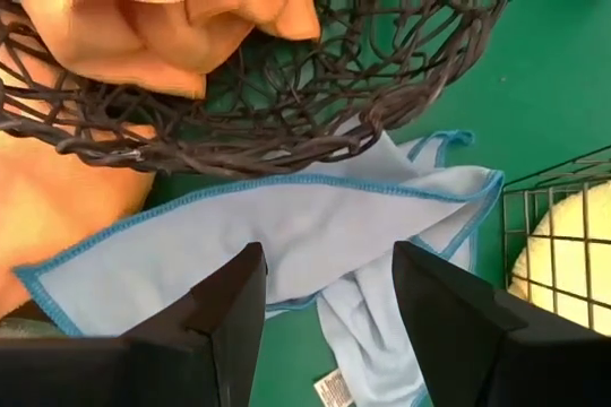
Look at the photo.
the bowl at (226, 107) left/right of gripper: left
gripper approach offset of the bowl at (226, 107) (mm): 167
the flat blue cloth at (304, 231) depth (from camera) (mm): 225
up-down alignment to the bowl at (226, 107), tool frame (mm): 27 up
